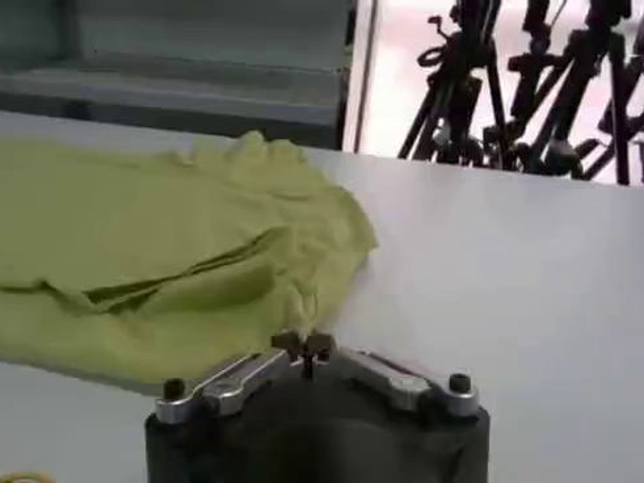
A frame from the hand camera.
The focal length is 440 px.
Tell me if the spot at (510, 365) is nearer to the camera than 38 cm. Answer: Yes
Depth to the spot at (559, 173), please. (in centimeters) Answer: 110.1
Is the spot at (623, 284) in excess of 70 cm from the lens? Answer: No
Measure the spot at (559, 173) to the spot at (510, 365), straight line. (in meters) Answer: 0.990
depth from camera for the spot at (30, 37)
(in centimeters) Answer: 117.3
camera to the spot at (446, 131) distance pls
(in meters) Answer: 0.999
